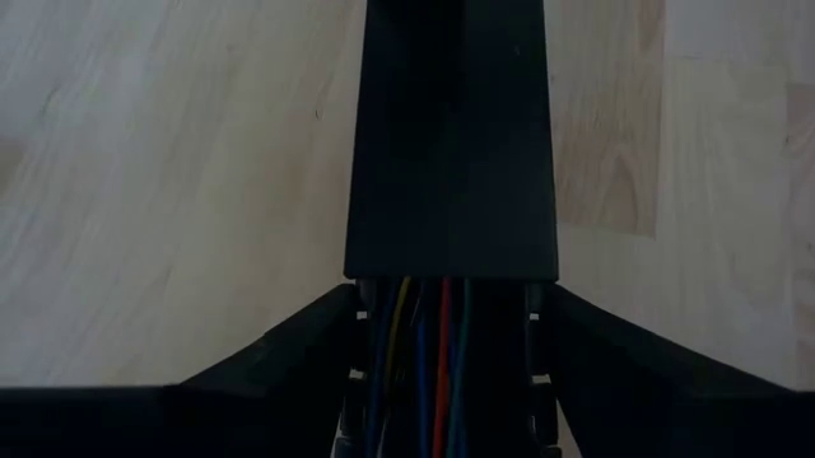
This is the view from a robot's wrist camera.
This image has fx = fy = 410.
What's the distance from my viewpoint to the flat black lid near (453, 152) in centimetres? Leave out the unit.
Answer:
10.0
Tell me how to nudge the arm so it's aiming right at the flat black lid near (453, 152). I need it in centimetres. Leave out the unit. Use signs: + is right and up.
Answer:
(0.0, 4.0)
